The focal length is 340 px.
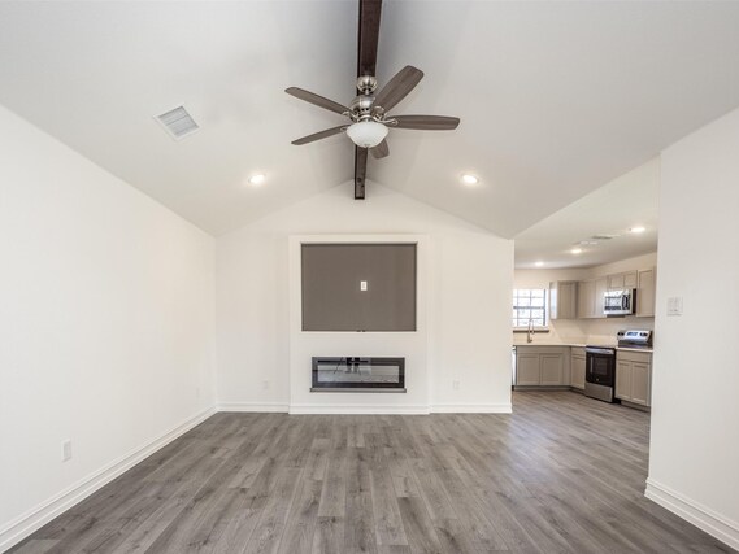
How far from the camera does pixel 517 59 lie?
2.00m

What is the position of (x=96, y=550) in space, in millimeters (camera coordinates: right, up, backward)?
(-1560, -1567, -1934)

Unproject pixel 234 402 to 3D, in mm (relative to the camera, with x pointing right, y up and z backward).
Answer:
(-1842, -1718, -4600)

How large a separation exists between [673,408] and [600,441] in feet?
5.30

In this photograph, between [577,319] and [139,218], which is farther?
[577,319]

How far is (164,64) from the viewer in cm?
198

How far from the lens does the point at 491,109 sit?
2470 mm

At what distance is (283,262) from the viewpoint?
4.71 m

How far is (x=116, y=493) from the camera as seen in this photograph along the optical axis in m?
2.53

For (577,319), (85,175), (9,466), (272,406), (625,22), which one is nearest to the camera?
(625,22)

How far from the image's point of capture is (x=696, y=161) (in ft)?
7.09

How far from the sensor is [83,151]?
2.41 m

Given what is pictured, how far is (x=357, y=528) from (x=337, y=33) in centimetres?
317

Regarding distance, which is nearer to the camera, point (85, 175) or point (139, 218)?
point (85, 175)

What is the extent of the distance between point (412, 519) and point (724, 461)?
6.22 ft

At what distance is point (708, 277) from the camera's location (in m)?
2.09

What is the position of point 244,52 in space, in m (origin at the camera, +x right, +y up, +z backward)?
(-0.77, 1.38, -2.08)

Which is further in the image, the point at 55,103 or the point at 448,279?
the point at 448,279

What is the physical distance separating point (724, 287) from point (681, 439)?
1.05 metres

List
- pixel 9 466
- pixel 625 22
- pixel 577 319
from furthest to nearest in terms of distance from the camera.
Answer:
pixel 577 319 → pixel 9 466 → pixel 625 22

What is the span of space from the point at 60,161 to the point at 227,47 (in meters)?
1.39

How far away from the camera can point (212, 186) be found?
3496mm

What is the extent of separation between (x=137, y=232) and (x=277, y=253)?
1.84 meters
